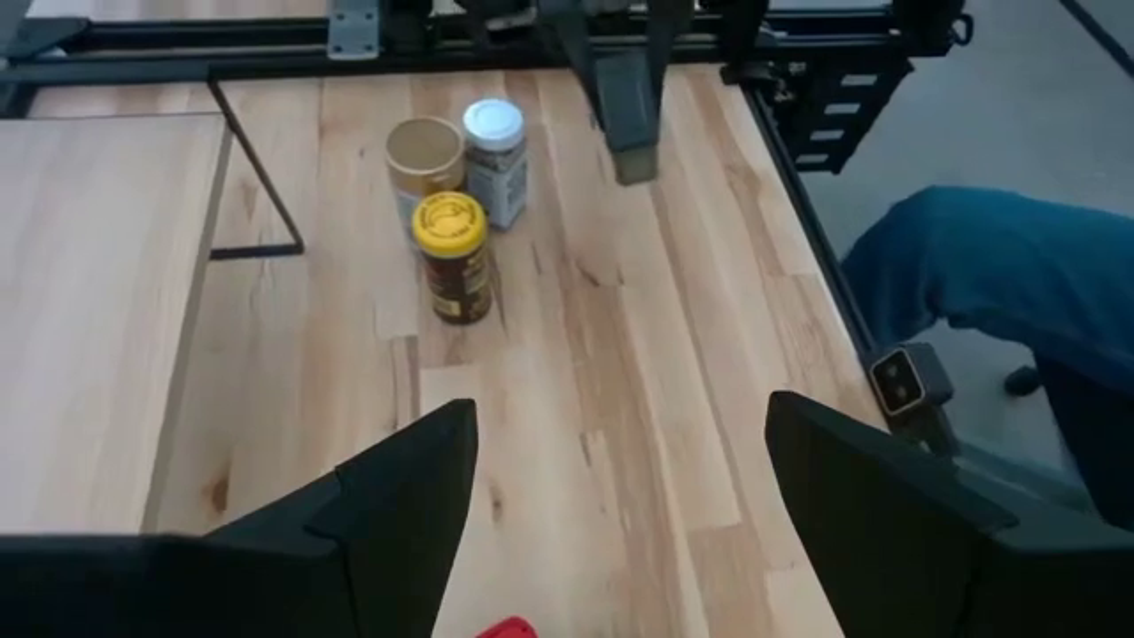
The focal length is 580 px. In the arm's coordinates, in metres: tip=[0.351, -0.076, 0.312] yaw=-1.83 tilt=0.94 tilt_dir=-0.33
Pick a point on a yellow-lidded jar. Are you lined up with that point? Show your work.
Yellow-lidded jar: at (450, 220)
Spot straight below the gripper: (544, 624)
Error right in the picture ≈ -0.076 m
Error up in the picture ≈ 0.227 m
Picture right, in the arm's axes = (cos(yaw), sin(yaw)) = (cos(-1.83), sin(-1.83)) = (-0.256, -0.967)
Picture up, in the arm's axes = (-sin(yaw), cos(yaw)) = (0.967, -0.256)
Move = error right · picture right + error up · picture up = -0.076 · (-0.256, -0.967) + 0.227 · (0.967, -0.256) = (0.239, 0.015) m
Goal = tip + move = (0.351, -0.076) + (0.239, 0.015) = (0.590, -0.061) m
Length of the move = √(0.239² + 0.015²) = 0.239 m
Lined up (within 0.02 m)? 0.239 ≥ 0.02, so no
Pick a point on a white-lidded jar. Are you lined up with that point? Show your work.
White-lidded jar: at (493, 158)
Spot straight below the gripper: (544, 624)
Error right in the picture ≈ -0.053 m
Error up in the picture ≈ 0.307 m
Picture right, in the arm's axes = (cos(yaw), sin(yaw)) = (cos(-1.83), sin(-1.83)) = (-0.256, -0.967)
Picture up, in the arm's axes = (-sin(yaw), cos(yaw)) = (0.967, -0.256)
Move = error right · picture right + error up · picture up = -0.053 · (-0.256, -0.967) + 0.307 · (0.967, -0.256) = (0.310, -0.027) m
Goal = tip + move = (0.351, -0.076) + (0.310, -0.027) = (0.661, -0.103) m
Length of the move = √(0.310² + (-0.027)²) = 0.311 m
Lined up (within 0.02 m)? 0.311 ≥ 0.02, so no
